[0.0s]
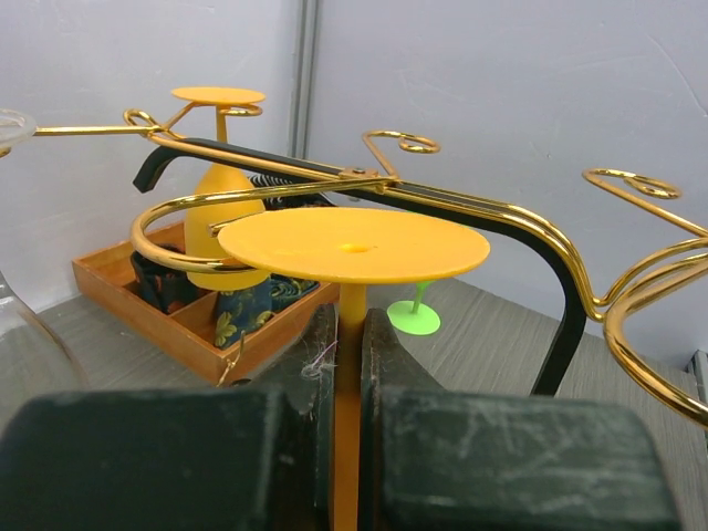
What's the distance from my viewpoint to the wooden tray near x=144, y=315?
46.9 cm or so.
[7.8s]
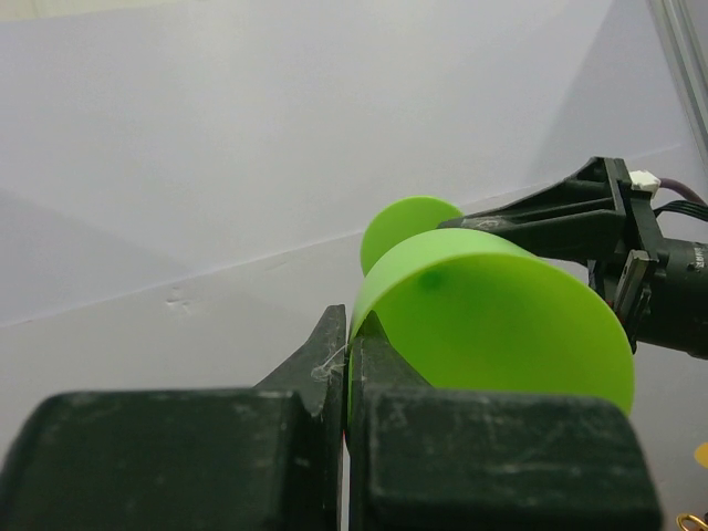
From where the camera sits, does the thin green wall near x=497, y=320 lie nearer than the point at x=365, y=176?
yes
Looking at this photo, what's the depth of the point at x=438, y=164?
Looks like 59.7 cm.
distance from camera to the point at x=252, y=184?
It's 54.3 cm away.
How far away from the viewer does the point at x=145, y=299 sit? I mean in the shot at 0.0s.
I'd say 47.6 cm.
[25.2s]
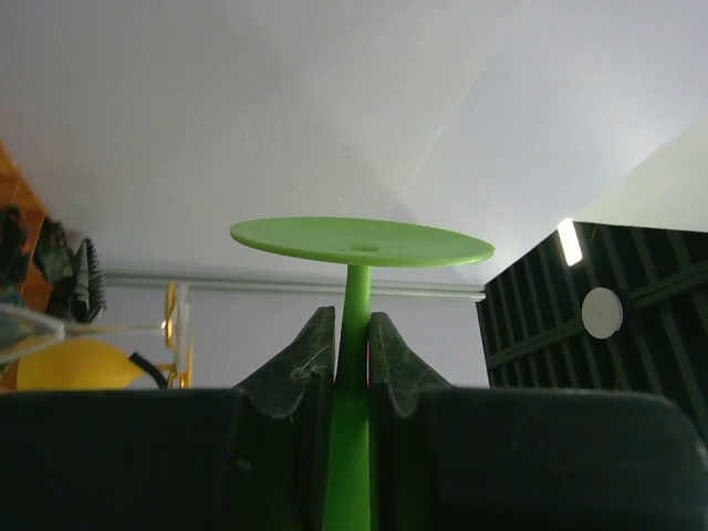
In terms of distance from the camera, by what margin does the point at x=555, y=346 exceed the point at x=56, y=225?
The point at x=555, y=346 is 168.3 cm farther back.
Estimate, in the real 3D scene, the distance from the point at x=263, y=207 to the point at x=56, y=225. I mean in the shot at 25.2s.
30.2 cm
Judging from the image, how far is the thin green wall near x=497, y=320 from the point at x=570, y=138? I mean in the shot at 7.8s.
roughly 58.4 cm
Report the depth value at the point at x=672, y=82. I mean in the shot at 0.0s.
It's 52.4 cm away.
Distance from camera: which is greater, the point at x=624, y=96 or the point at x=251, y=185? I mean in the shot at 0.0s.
The point at x=624, y=96, by depth.
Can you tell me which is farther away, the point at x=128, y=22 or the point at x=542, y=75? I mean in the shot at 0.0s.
Farther: the point at x=542, y=75
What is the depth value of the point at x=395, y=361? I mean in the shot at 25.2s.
The depth is 9.6 cm.
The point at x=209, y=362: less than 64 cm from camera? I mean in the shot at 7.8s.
yes
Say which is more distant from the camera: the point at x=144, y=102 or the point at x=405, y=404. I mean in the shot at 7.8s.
That's the point at x=144, y=102.
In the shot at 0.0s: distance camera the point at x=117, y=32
49.0 cm or so.
